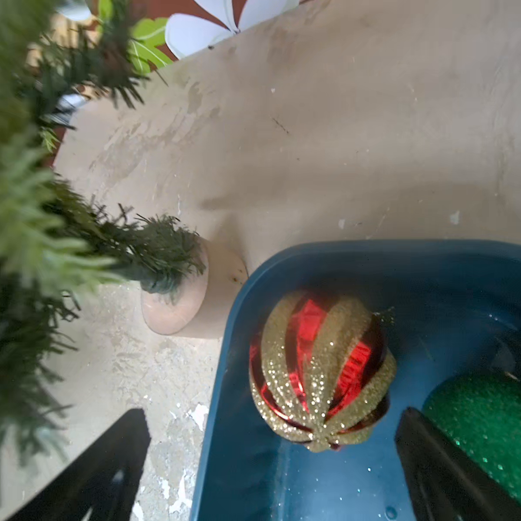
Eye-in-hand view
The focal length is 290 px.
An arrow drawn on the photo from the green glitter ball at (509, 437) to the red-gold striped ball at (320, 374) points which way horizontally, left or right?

left

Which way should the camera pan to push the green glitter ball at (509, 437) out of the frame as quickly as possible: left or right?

left

